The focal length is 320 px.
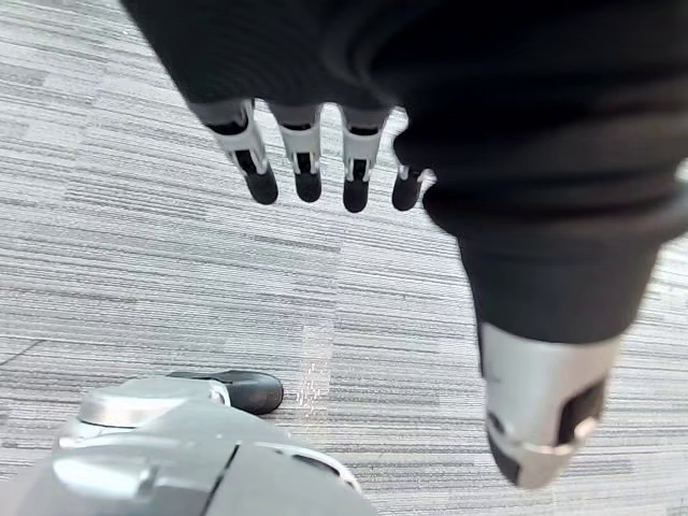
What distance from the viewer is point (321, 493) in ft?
0.432

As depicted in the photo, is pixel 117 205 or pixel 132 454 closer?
pixel 132 454

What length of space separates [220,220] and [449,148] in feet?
2.036

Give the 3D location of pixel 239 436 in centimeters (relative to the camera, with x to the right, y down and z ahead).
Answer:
(-5.6, 8.4, 16.2)

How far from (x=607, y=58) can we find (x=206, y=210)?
63.8 cm

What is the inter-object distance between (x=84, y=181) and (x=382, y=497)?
0.741 m

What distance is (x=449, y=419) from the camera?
1.953ft

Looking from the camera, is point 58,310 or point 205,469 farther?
point 58,310

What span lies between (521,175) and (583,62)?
0.85 inches

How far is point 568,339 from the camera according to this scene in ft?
0.202

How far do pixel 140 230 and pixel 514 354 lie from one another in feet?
2.125

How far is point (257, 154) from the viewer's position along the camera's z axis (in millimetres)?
130

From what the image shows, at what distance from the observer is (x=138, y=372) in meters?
0.527

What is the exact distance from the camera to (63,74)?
58.9 cm

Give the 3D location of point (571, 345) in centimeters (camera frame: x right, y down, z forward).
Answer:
(4.2, 1.5, 6.2)

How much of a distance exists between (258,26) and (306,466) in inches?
6.37

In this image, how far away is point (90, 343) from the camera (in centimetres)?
52.1

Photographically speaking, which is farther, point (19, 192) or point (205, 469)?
point (19, 192)

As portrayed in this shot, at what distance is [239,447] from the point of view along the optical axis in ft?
0.489

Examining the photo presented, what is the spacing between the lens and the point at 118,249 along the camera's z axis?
0.556 metres

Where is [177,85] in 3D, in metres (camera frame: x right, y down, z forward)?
(-0.038, -0.040, 0.071)
